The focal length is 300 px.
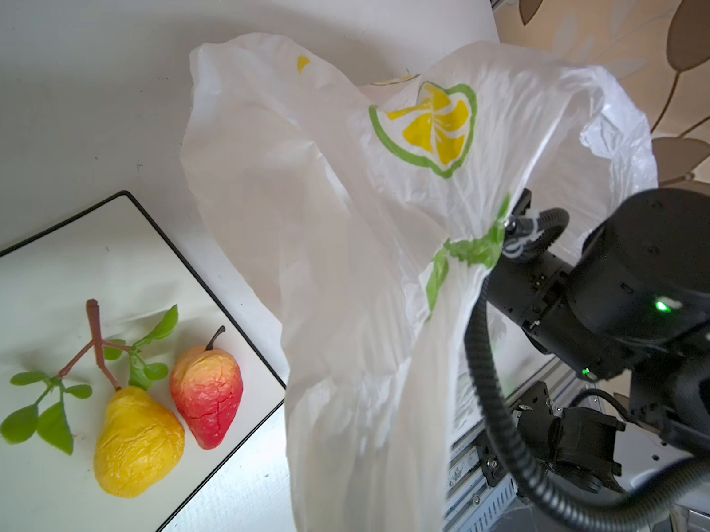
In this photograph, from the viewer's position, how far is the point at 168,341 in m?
0.259

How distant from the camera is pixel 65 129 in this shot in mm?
252

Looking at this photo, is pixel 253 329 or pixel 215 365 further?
pixel 253 329

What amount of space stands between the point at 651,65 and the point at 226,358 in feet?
2.482

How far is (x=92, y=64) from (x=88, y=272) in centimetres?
16.9

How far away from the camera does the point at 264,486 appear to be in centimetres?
28.8

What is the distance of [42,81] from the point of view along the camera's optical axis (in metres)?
0.249

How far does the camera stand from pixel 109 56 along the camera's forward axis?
0.894 ft

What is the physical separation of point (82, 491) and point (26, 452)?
0.145 feet

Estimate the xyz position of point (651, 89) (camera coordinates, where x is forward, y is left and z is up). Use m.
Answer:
(0.482, -0.511, 0.284)

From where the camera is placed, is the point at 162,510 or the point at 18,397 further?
the point at 162,510

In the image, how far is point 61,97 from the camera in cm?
25.3

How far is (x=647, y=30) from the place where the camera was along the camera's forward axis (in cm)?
47.2

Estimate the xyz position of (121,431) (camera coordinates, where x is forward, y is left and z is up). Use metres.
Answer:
(0.202, 0.152, -0.101)

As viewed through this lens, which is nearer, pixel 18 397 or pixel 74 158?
pixel 18 397

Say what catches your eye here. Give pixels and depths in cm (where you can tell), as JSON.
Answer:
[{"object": "yellow pear", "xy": [136, 442], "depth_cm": 20.2}, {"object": "strawberry", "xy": [208, 396], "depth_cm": 22.6}, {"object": "bag", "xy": [313, 231]}]

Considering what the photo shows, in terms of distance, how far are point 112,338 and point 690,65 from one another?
825 mm

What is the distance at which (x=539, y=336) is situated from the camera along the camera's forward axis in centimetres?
19.4
